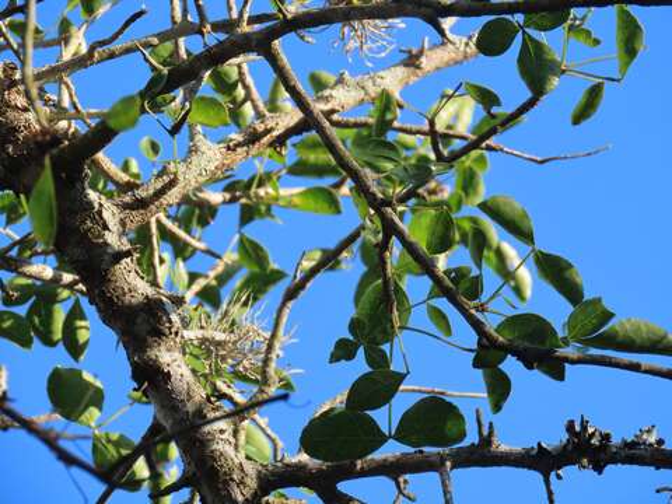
Calculate the distance from the thin twig at <469, 139> to the thick tree branch at <283, 128>. Use inches. Number only.
4.0

